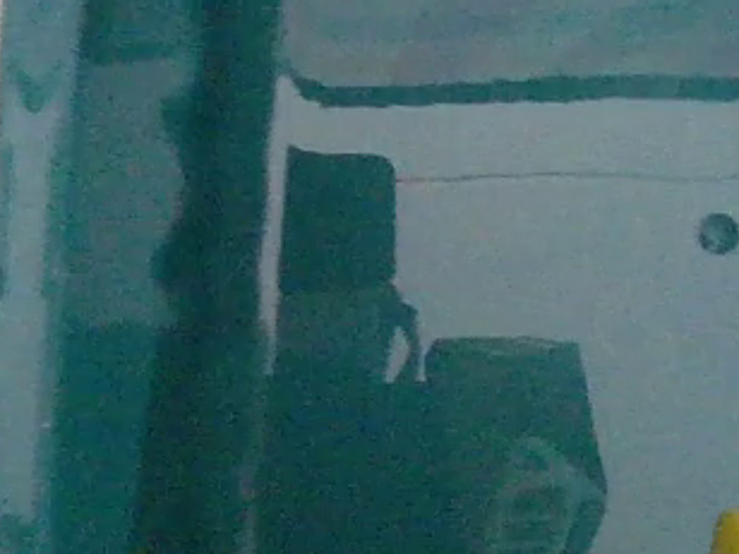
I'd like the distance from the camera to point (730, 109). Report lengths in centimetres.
14.0 cm.
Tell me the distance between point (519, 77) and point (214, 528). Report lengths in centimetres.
7.6 cm.
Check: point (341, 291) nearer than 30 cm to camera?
Yep.
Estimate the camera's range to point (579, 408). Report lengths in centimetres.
13.9 cm.
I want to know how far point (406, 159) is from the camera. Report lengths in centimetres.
13.3 cm.
